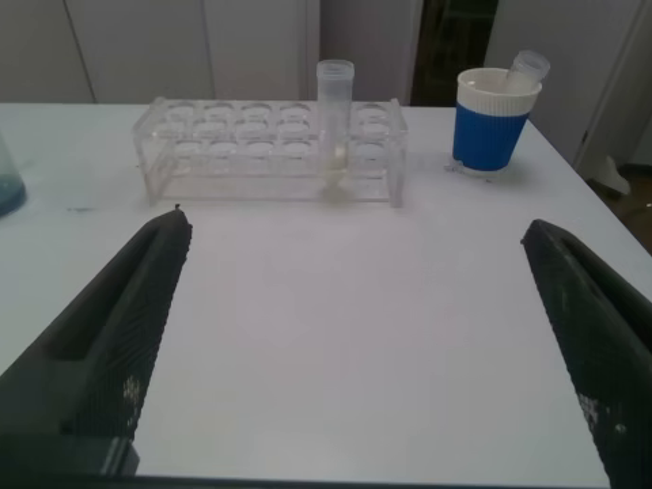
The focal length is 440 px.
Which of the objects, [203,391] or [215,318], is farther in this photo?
[215,318]

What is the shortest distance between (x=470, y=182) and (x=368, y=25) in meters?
0.871

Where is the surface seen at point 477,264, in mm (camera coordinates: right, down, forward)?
(120, 16, 351)

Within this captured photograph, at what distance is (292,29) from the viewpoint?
1.026 meters

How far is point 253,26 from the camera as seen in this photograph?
3.658ft

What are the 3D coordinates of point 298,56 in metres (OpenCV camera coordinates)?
(-0.066, -0.447, 1.050)

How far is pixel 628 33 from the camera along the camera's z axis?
129.9 cm

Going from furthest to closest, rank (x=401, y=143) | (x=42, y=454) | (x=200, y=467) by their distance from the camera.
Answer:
(x=401, y=143) → (x=200, y=467) → (x=42, y=454)

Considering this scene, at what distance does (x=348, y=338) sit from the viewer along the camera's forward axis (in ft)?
0.956

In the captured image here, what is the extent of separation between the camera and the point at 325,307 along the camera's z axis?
1.027 ft

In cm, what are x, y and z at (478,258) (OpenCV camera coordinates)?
(12.3, 1.2, 35.7)

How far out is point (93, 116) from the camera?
22.58 inches

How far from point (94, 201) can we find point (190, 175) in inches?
3.66

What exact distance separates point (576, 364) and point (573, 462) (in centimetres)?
17.6

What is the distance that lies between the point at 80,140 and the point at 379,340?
1.438 ft

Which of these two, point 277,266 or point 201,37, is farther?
point 201,37

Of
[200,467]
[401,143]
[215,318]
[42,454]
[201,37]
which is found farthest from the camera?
[201,37]

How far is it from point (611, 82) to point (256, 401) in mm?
1591

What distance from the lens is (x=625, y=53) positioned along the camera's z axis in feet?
4.376

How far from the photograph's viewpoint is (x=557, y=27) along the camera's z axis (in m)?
1.392

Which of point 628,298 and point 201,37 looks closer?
point 628,298

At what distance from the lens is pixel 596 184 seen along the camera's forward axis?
1.737 m

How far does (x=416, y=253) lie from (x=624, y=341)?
0.278 m
